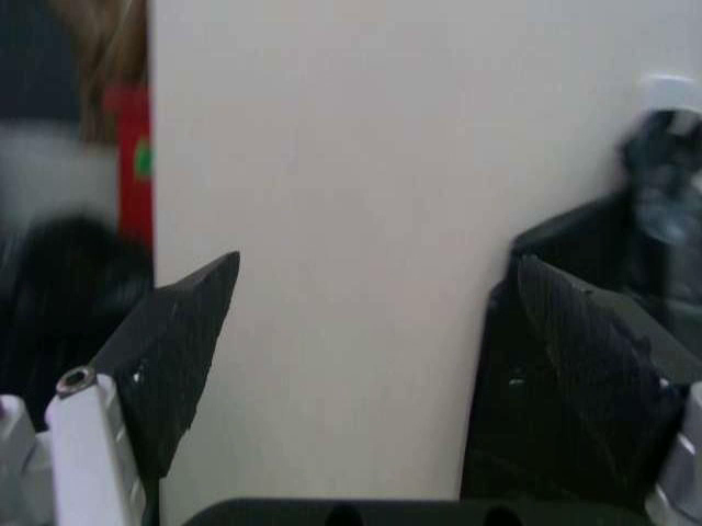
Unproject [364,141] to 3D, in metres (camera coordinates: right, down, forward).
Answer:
(0.021, -0.115, 0.444)

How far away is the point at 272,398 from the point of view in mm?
520

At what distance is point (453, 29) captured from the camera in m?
0.410

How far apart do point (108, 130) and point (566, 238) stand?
36.72 inches

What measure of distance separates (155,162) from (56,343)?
21.0 centimetres

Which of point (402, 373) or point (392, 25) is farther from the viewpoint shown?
point (402, 373)

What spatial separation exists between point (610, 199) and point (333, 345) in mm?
355

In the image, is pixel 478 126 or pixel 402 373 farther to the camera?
pixel 402 373

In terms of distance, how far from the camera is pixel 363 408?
1.651 feet

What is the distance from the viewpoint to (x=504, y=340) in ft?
1.430

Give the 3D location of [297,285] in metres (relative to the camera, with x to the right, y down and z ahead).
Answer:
(-0.068, 0.021, 0.486)

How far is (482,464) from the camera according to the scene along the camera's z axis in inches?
17.97

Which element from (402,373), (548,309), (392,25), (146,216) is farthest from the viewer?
(146,216)

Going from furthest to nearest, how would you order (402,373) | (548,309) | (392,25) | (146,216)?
(146,216)
(402,373)
(392,25)
(548,309)

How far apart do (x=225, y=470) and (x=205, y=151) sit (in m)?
0.362

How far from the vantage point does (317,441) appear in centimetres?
52.1

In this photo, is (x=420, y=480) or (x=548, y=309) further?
(x=420, y=480)

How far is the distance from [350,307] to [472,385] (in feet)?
0.594

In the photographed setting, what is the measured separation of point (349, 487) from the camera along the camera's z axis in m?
0.527

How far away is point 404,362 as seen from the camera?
48.4 centimetres

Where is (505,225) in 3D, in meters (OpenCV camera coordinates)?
(0.194, -0.037, 0.438)

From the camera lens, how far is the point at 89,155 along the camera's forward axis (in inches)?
27.57

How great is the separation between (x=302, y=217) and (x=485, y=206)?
23.2 cm
